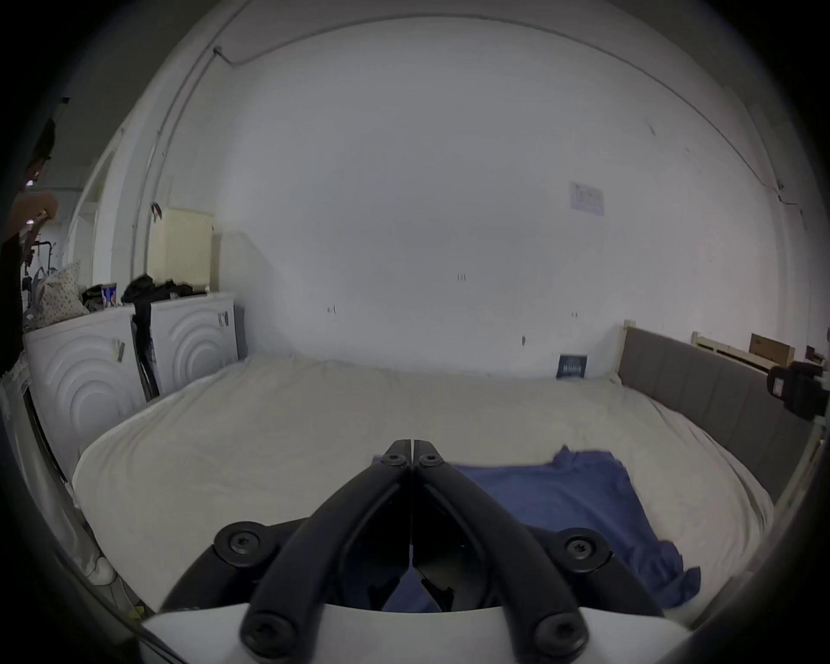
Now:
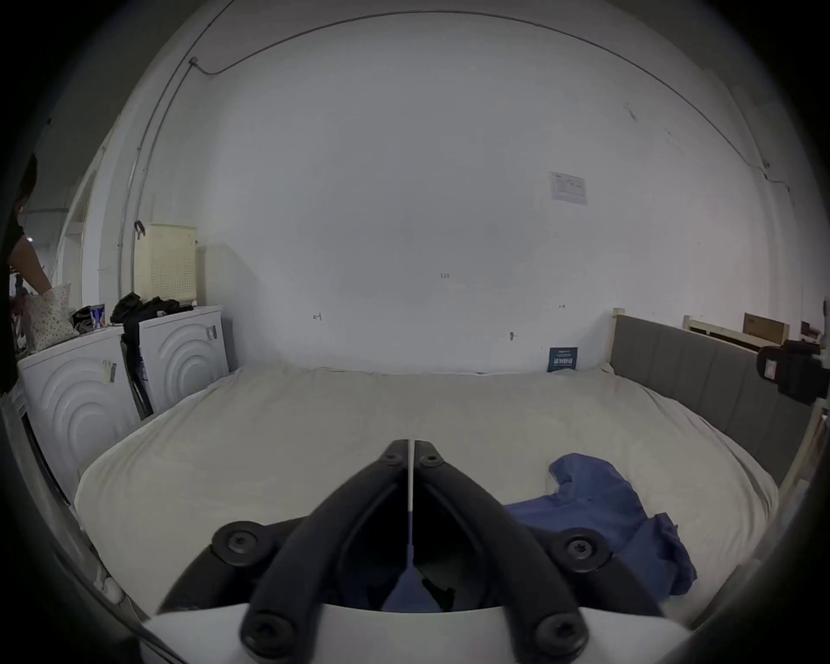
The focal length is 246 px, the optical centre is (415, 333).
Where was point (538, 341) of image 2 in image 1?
[549, 347]
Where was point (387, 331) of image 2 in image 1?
[400, 328]
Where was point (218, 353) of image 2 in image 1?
[229, 339]
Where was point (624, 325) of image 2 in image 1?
[634, 337]
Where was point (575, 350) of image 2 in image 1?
[584, 359]
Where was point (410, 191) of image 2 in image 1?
[430, 191]
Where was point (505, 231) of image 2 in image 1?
[522, 236]
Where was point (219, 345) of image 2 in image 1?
[230, 331]
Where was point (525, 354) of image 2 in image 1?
[535, 359]
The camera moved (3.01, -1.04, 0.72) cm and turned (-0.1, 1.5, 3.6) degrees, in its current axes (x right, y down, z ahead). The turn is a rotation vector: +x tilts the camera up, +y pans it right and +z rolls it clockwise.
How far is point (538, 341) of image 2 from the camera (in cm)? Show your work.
Same point in image 1: (549, 347)
Lens distortion: too large to triangulate
Estimated depth: about 115.2 cm
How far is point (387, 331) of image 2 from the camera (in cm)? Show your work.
Same point in image 1: (400, 328)
Lens distortion: small
Without the rotation = (400, 328) rotated by (0.1, -1.5, -3.6) degrees = (393, 329)
Shift in x = 393 - 387 = 6 px, too small to triangulate
Estimated depth: about 119.8 cm
